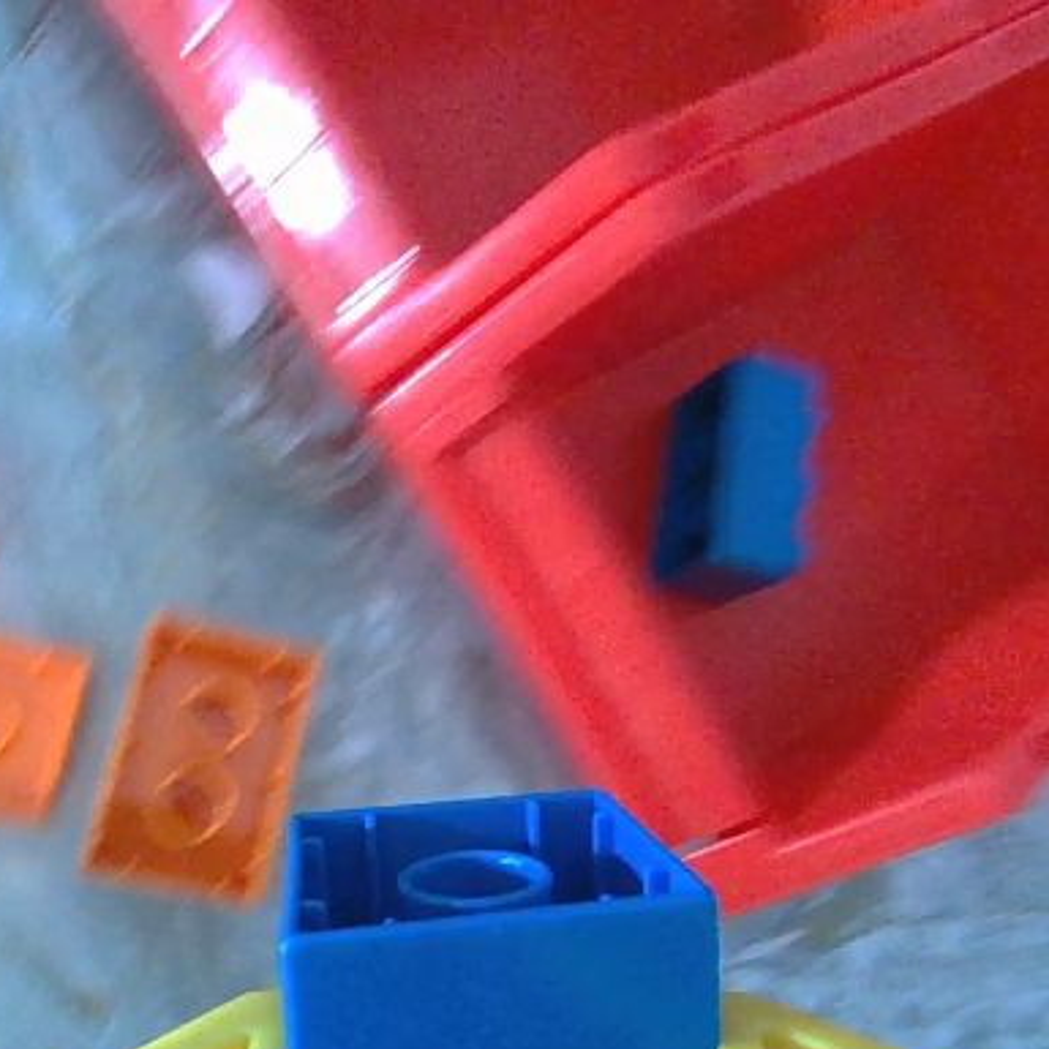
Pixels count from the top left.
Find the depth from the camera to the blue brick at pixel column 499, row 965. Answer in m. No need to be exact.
0.07 m
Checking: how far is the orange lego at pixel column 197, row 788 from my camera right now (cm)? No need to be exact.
19 cm
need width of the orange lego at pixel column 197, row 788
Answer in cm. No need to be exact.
3 cm
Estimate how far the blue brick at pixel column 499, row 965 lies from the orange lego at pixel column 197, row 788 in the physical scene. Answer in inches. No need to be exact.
5 in
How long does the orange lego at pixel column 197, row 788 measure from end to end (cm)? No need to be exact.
5 cm
